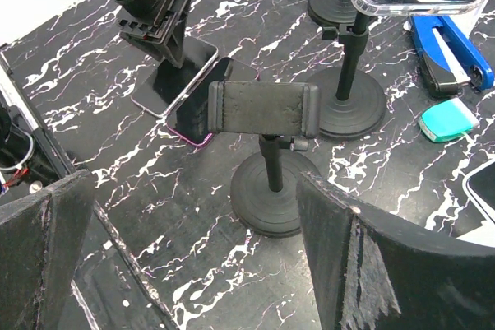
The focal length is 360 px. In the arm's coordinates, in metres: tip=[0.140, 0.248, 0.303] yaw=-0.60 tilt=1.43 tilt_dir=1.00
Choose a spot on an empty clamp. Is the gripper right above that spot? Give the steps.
Empty clamp: at (263, 108)
Where the gripper would land: (260, 287)
Error right in the image ≈ 0.030 m
Error up in the image ≈ 0.080 m
Image right, in the arm's axes = (cos(yaw), sin(yaw)) = (cos(-0.60), sin(-0.60)) = (0.825, -0.565)
Image up, in the arm's axes = (-sin(yaw), cos(yaw)) = (0.565, 0.825)
Move = error right · image right + error up · image up = 0.030 · (0.825, -0.565) + 0.080 · (0.565, 0.825) = (0.070, 0.049) m
Goal = tip + move = (0.140, 0.248) + (0.070, 0.049) = (0.210, 0.297) m
Distance to move = √(0.070² + 0.049²) = 0.085 m
Lined up (within 0.02 m)? 0.085 ≥ 0.02, so no
